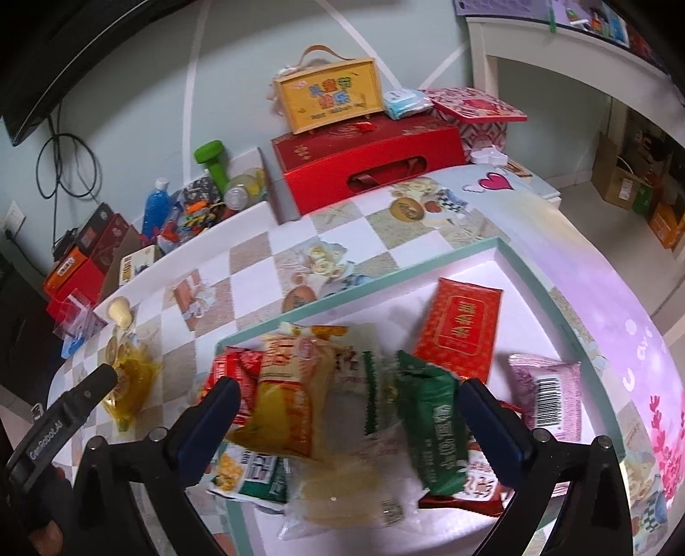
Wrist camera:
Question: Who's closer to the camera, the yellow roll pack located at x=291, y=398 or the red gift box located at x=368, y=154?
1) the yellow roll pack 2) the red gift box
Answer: 1) the yellow roll pack

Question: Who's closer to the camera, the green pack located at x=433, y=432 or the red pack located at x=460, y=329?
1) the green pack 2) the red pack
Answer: 1) the green pack

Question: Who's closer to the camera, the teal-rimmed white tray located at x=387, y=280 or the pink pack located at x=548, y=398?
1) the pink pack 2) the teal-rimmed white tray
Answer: 1) the pink pack

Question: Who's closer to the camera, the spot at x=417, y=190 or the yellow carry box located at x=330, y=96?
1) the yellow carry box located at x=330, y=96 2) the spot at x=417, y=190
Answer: 2) the spot at x=417, y=190

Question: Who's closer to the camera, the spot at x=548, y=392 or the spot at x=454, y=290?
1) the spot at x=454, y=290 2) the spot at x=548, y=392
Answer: 2) the spot at x=548, y=392

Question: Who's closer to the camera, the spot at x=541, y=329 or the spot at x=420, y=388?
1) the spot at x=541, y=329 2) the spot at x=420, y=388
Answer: 2) the spot at x=420, y=388

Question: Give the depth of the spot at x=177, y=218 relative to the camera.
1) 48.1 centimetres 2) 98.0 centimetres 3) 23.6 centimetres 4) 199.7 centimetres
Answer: 1) 48.1 centimetres

